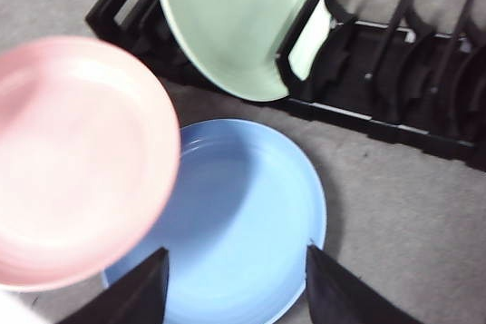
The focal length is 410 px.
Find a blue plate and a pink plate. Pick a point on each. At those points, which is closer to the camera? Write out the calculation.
Blue plate: pixel (237, 226), depth ≈ 35.6 cm
Pink plate: pixel (55, 158), depth ≈ 32.2 cm
Depths: 32.2 < 35.6
Closer: pink plate
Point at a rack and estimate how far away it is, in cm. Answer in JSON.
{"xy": [409, 100], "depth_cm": 35.5}
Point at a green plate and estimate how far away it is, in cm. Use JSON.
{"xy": [233, 14], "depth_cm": 36.7}
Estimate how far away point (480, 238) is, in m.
0.306
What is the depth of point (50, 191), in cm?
31.4
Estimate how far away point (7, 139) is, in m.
0.326
